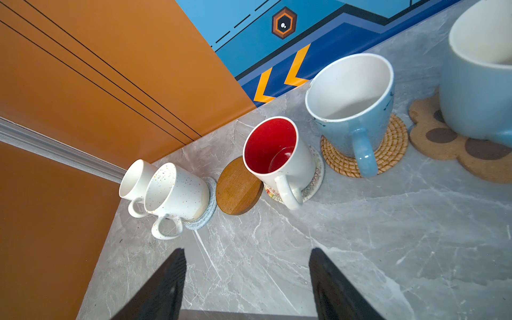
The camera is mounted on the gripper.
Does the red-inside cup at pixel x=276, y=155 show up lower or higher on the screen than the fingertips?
higher
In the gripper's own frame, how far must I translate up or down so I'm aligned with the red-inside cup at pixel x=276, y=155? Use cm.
down by 5.1 centimetres
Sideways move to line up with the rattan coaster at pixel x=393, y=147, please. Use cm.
right by 18.8 centimetres
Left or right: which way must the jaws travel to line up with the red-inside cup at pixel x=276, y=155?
right
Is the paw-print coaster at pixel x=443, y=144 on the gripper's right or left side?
right
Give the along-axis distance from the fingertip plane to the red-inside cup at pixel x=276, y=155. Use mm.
213 millimetres
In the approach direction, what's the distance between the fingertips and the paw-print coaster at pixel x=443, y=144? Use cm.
12.2 centimetres
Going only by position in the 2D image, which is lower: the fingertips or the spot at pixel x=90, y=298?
the spot at pixel x=90, y=298
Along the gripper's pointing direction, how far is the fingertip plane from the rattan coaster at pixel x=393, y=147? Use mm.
147 millimetres
